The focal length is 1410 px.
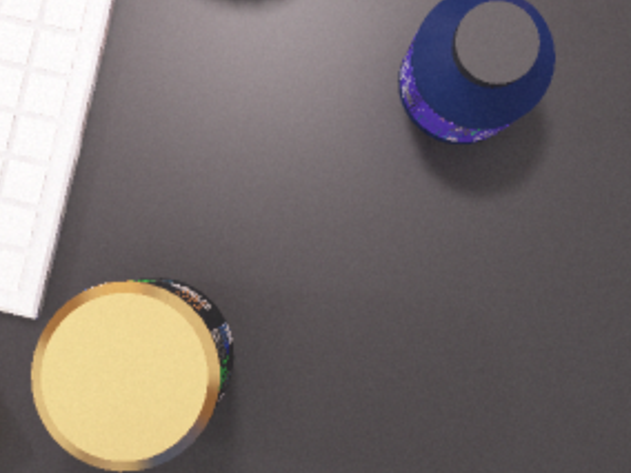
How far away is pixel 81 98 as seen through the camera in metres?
0.60

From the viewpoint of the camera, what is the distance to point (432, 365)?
615mm

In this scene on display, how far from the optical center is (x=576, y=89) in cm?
61.8

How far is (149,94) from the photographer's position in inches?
24.22
